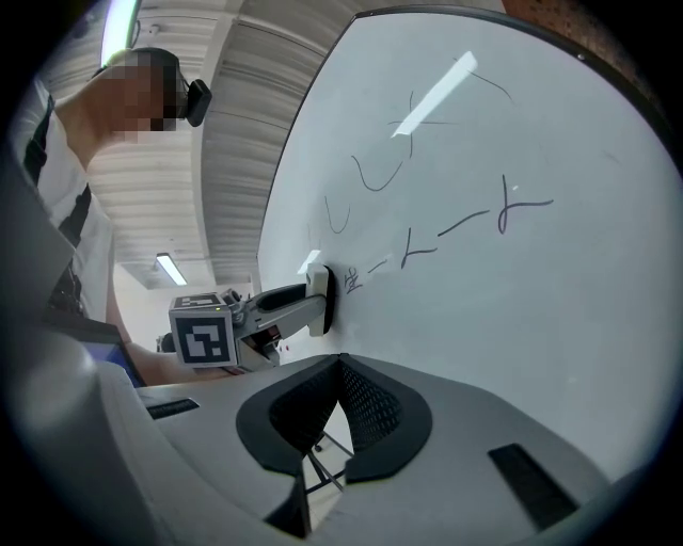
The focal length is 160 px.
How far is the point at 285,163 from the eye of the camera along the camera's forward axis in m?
0.43

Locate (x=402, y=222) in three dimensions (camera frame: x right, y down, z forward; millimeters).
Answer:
(58, -48, 147)

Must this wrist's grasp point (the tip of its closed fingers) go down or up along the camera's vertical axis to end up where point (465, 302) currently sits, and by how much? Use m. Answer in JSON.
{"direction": "up", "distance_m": 0.029}

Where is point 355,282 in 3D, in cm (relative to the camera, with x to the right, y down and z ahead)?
(1.7, 1.4, 21.2)

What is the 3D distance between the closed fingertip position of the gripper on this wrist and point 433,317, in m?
0.09

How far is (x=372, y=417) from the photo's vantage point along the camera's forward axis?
65 mm

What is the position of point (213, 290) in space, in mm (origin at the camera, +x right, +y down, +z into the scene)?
(-2896, 424, 3060)

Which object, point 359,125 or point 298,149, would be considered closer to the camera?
point 359,125

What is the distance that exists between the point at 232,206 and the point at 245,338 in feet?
7.55

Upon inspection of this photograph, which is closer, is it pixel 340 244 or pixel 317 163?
pixel 340 244

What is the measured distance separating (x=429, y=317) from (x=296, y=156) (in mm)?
454

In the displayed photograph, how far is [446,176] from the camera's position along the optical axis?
10.7 cm

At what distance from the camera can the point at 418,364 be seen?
0.467ft

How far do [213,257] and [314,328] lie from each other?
325.5 cm

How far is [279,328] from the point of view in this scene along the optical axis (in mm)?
197

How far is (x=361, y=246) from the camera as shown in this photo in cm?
19.8

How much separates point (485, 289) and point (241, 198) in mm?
2376

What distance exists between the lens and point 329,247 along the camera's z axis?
0.26 meters

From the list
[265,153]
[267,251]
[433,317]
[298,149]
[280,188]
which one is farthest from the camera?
[265,153]

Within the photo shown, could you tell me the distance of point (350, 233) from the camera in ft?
0.69

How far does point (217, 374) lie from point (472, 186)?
32.2 cm

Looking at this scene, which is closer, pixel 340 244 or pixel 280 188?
pixel 340 244

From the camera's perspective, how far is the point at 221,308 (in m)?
0.14

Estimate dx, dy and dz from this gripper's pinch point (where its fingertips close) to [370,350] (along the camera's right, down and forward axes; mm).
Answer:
(43, 50, 92)

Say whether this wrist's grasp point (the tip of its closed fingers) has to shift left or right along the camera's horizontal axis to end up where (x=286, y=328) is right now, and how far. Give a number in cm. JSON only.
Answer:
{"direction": "left", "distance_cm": 6.8}

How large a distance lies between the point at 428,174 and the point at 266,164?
1975 mm

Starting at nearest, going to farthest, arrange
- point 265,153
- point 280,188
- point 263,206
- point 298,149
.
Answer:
1. point 298,149
2. point 280,188
3. point 265,153
4. point 263,206
